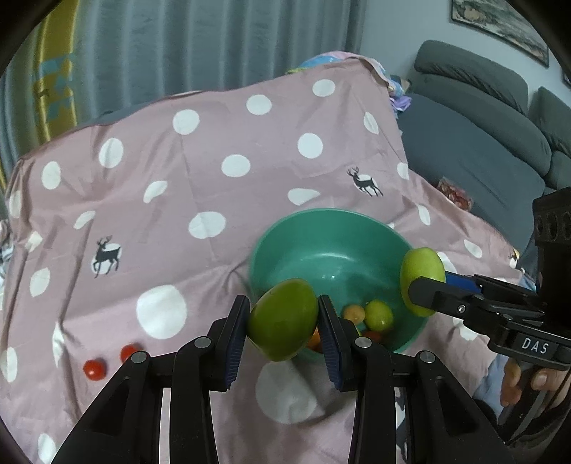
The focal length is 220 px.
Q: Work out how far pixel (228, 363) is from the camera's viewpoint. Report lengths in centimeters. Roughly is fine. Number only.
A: 7
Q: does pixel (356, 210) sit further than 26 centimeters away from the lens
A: yes
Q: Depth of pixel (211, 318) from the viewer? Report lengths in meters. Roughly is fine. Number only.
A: 0.24
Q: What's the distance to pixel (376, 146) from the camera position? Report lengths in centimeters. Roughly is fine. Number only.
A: 52
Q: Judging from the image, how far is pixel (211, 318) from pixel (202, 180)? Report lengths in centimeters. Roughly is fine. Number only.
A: 32
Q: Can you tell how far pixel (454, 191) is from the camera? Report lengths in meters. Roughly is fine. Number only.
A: 0.47
